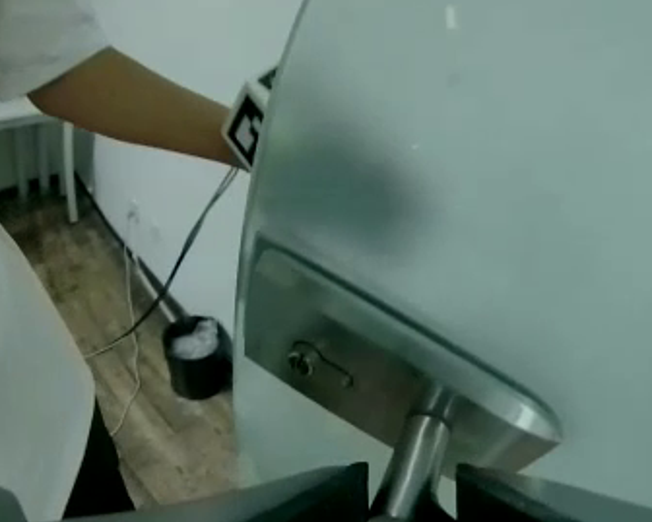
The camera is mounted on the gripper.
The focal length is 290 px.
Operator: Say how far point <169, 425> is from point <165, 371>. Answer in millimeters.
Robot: approx 259 millimeters
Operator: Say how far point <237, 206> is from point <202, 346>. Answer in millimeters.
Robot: approx 520 millimeters
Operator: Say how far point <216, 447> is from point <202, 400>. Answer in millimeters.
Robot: approx 207 millimeters
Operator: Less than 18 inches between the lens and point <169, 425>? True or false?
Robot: false
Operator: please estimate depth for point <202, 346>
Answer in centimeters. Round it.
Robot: Approximately 106 centimeters.
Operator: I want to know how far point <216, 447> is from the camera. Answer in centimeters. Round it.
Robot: 94 centimeters or so.
